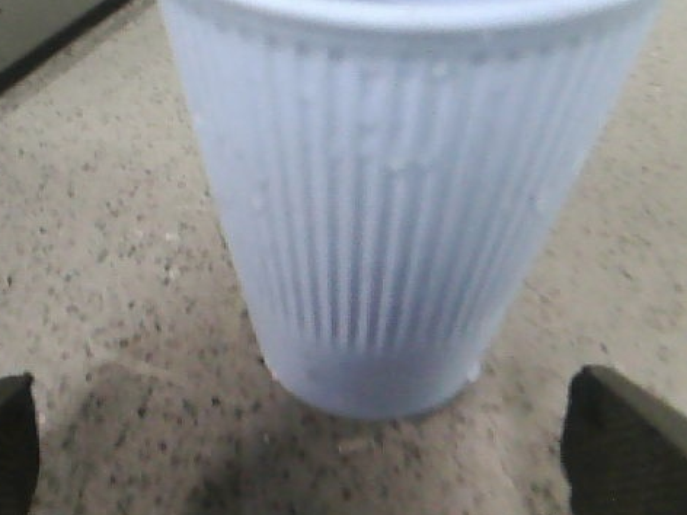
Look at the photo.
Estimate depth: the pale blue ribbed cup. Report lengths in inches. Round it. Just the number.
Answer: 3
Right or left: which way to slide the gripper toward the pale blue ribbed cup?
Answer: right
